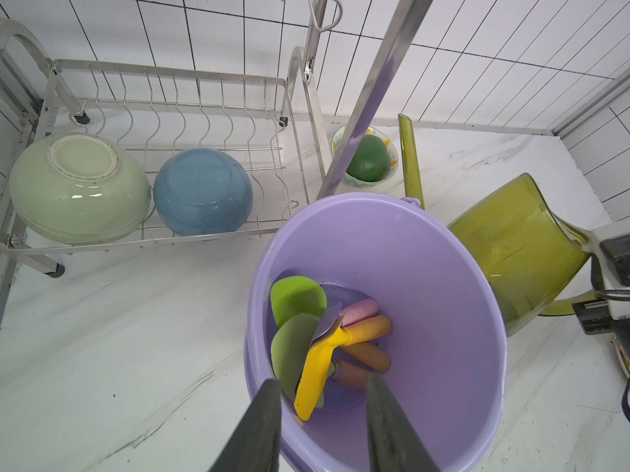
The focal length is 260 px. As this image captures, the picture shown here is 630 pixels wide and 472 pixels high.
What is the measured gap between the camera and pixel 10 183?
23.7 centimetres

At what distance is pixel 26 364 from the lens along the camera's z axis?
0.271 metres

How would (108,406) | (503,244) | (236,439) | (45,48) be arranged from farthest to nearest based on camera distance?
(45,48) > (108,406) > (503,244) > (236,439)

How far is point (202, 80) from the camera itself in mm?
403

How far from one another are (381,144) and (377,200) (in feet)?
0.760

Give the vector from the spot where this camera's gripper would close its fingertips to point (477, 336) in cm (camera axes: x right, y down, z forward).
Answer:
(13.1, 2.5, 11.9)

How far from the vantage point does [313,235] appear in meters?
0.226

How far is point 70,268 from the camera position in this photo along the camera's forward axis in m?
0.314

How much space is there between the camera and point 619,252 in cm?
20.1

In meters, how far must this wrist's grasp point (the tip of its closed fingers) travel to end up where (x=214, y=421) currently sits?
0.265

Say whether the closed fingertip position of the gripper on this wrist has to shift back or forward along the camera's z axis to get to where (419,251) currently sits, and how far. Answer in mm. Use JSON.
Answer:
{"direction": "forward", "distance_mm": 145}

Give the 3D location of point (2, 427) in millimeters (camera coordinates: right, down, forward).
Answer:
(-295, 169, 250)

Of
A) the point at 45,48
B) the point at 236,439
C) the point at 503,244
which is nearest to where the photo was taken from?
the point at 236,439

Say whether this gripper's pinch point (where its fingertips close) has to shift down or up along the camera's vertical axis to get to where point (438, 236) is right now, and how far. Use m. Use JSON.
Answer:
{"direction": "up", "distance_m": 0.050}

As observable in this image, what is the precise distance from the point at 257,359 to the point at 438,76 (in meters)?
0.583

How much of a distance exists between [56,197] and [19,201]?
33 millimetres

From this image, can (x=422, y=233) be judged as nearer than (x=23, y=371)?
Yes

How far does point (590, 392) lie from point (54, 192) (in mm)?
748

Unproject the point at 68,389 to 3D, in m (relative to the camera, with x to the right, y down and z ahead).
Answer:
(-0.254, 0.148, 0.271)

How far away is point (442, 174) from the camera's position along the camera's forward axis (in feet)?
1.773

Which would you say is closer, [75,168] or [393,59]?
[393,59]

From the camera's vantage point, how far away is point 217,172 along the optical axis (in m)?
0.308

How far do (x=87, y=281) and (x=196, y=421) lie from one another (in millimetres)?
199

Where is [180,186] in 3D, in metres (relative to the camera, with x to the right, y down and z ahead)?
(-0.147, -0.050, 0.289)

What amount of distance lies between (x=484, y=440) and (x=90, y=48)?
59.7 centimetres

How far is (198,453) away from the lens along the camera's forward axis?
6.0 centimetres

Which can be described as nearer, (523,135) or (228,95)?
(228,95)
